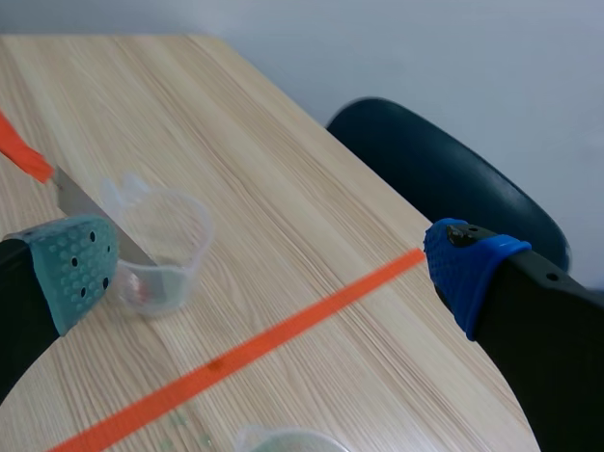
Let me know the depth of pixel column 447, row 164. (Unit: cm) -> About 57cm.
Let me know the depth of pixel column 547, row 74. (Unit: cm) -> About 87cm.
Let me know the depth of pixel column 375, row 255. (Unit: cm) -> About 47cm.
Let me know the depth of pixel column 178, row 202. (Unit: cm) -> About 44cm.
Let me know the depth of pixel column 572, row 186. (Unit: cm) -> About 113cm.
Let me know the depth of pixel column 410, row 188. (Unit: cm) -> About 59cm.
